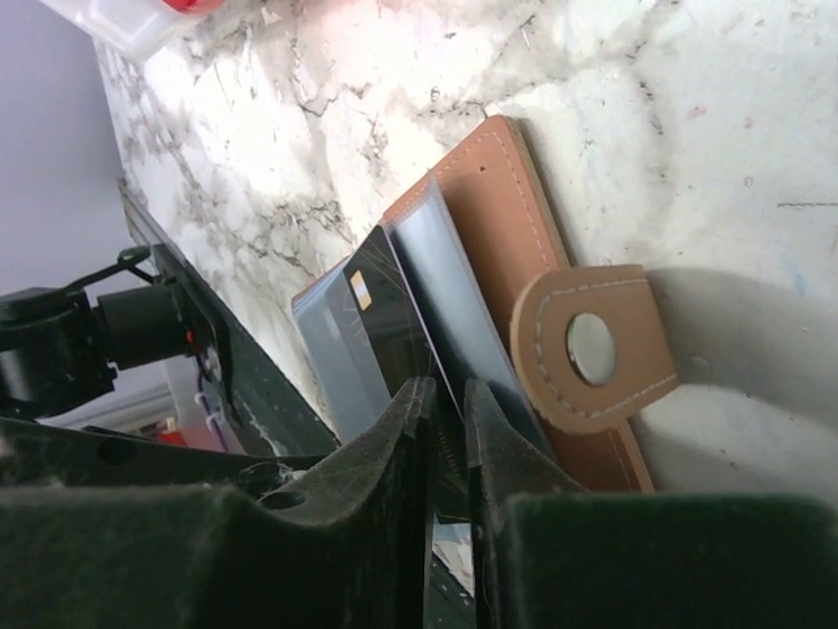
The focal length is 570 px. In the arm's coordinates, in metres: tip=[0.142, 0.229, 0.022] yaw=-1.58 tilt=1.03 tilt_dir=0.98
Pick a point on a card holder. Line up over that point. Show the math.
Card holder: pixel (506, 223)
Spot straight below the gripper: (483, 377)
Offset right in the image ≈ 0.016 m
Offset up in the image ≈ 0.046 m
Image right, in the arm's axes = (cos(yaw), sin(yaw)) = (cos(-1.58), sin(-1.58)) = (-0.009, -1.000)
Image up, in the arm's axes = (-sin(yaw), cos(yaw)) = (1.000, -0.009)
Move = offset right × image right + offset up × image up = 0.016 × (-0.009, -1.000) + 0.046 × (1.000, -0.009) = (0.046, -0.016) m
Target = tip + move = (0.142, 0.229) + (0.046, -0.016) = (0.188, 0.213) m
Length of the move = √(0.046² + (-0.016)²) = 0.049 m
Lined up to begin with (within 0.02 m)? 0.049 ≥ 0.02, so no
